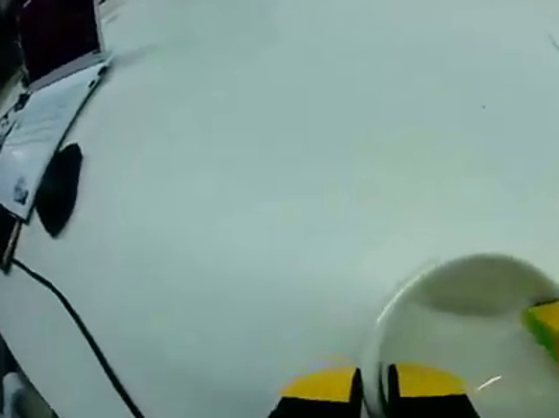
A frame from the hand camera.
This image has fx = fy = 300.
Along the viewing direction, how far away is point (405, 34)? Looks like 26.3 centimeters.
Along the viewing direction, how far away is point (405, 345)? Looks like 11.8 centimeters.
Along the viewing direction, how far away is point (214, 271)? Looks like 19.6 centimeters.
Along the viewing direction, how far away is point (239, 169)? Looks like 22.6 centimeters.
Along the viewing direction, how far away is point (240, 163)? Looks like 22.8 centimeters.
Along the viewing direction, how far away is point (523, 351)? Looks like 10.0 centimeters.
